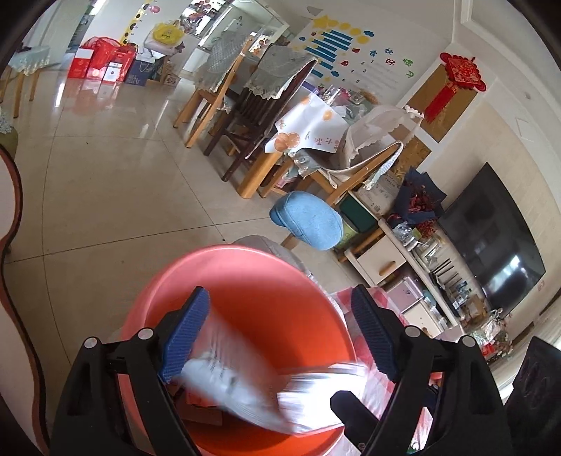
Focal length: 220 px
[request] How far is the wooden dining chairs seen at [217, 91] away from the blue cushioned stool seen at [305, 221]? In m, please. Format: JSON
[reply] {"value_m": 1.158}
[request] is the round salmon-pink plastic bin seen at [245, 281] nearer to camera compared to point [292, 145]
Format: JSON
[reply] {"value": true}
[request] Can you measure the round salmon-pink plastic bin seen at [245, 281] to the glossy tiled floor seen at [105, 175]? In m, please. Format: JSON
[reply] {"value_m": 1.030}
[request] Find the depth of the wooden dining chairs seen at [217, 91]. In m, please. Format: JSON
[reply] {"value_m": 1.161}
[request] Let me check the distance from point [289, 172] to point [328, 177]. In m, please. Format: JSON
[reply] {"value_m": 0.304}
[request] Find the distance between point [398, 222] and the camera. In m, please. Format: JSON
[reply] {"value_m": 1.352}
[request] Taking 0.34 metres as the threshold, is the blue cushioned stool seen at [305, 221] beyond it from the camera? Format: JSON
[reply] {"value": true}
